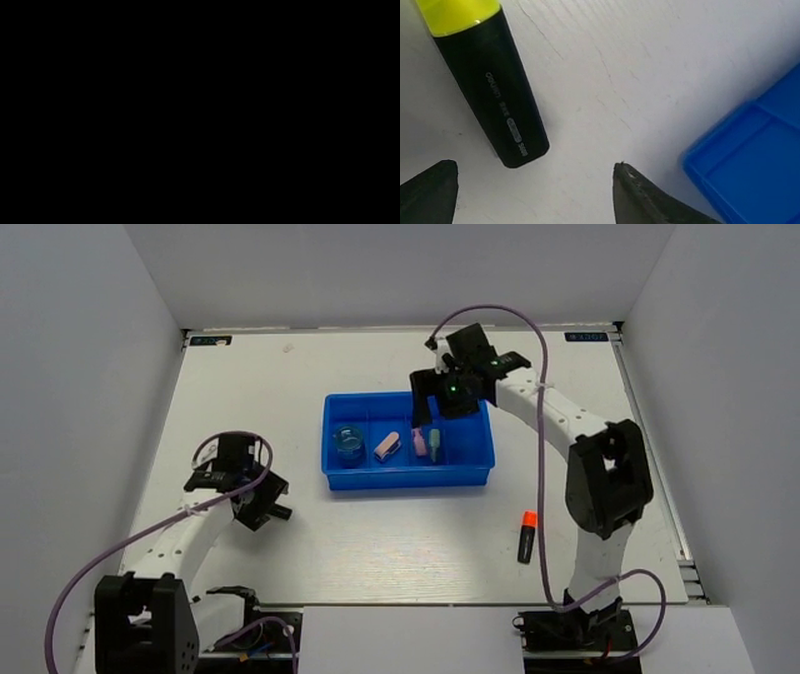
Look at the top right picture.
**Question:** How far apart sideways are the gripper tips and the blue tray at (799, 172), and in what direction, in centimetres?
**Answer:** Right by 12.5cm

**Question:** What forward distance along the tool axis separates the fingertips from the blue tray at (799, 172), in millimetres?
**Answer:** About 21mm

